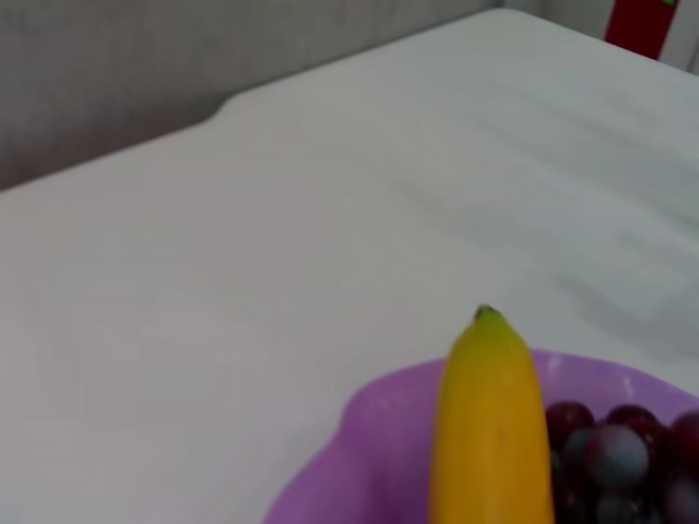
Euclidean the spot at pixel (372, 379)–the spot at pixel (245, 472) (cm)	8.4
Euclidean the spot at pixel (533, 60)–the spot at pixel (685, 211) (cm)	26.3
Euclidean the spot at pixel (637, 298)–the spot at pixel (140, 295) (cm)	30.8
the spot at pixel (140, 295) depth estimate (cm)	40.6
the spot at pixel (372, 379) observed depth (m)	0.363
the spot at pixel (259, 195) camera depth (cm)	48.7
